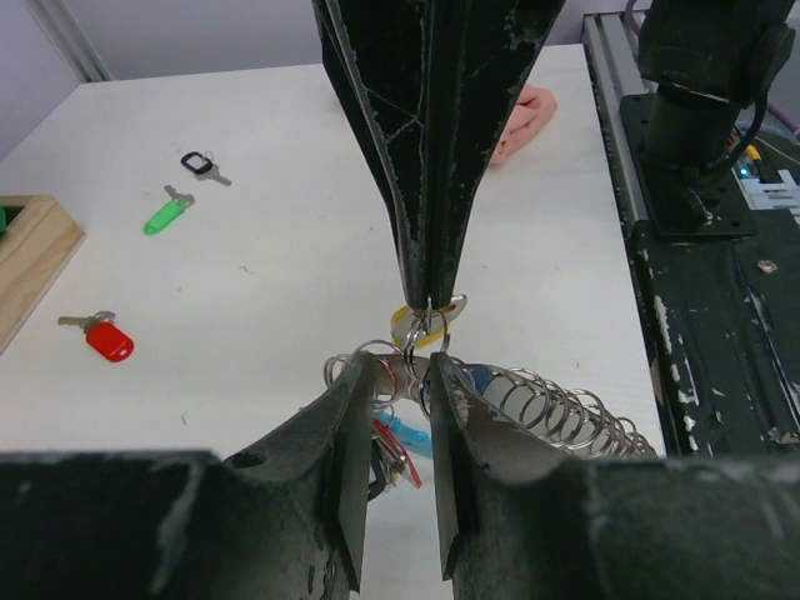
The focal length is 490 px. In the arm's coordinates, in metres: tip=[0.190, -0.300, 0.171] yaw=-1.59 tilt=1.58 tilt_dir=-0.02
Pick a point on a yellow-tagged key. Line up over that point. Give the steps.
Yellow-tagged key: pixel (424, 326)
Spot straight below the gripper: (399, 362)
Gap right in the picture ≈ 0.010 m
Gap up in the picture ≈ 0.001 m
Picture right, in the arm's axes = (cos(yaw), sin(yaw)) = (cos(-1.59), sin(-1.59)) = (-0.019, -1.000)
Picture up, in the arm's axes = (-sin(yaw), cos(yaw)) = (1.000, -0.019)
Move = gap right × picture right + gap up × picture up = 0.010 × (-0.019, -1.000) + 0.001 × (1.000, -0.019) = (0.001, -0.010) m
Target = tip + move = (0.190, -0.300) + (0.001, -0.010) = (0.191, -0.310) m
Length of the move = √(0.001² + (-0.010)²) = 0.010 m
Lined up before the move (within 0.02 m)? 0.010 < 0.02, so yes
